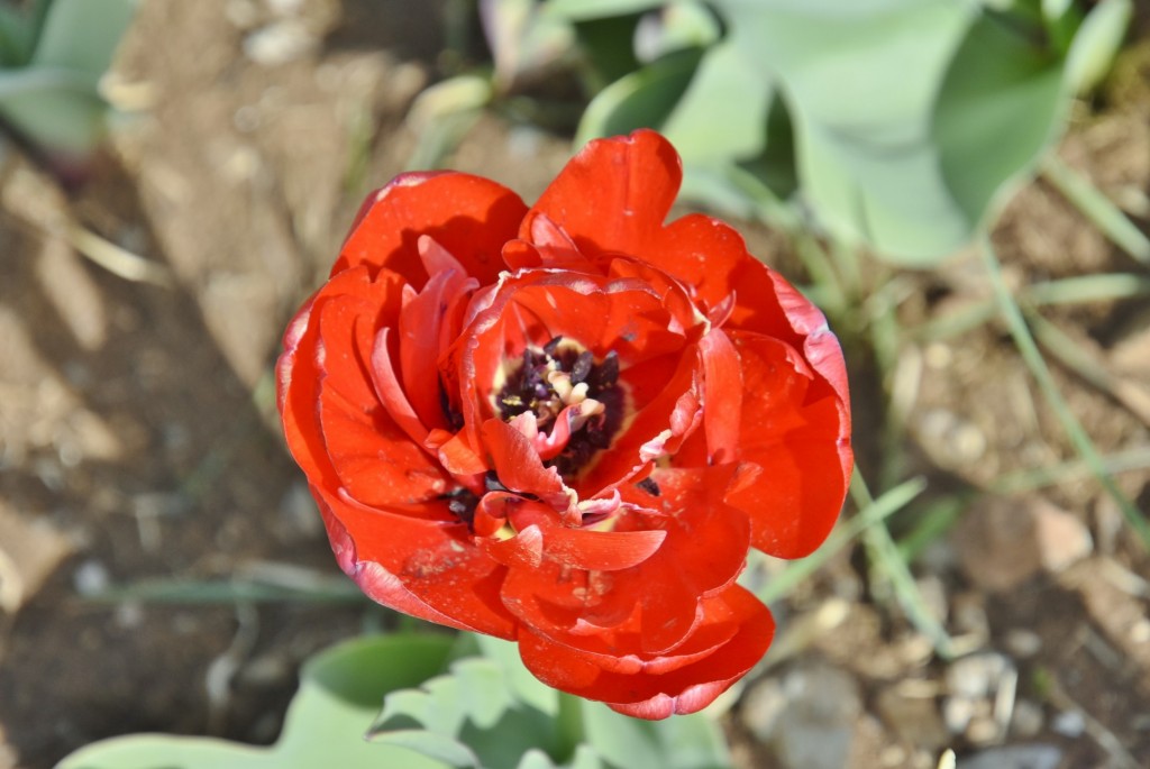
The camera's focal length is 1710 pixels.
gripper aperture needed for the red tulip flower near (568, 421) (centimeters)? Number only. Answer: 8.3
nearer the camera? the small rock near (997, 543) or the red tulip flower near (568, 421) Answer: red tulip flower
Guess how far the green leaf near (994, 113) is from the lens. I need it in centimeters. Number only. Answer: 33.4
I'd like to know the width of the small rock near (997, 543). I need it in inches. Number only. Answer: 0.8
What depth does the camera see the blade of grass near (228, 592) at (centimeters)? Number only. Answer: 35.1
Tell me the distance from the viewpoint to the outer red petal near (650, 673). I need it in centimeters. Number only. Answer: 24.5
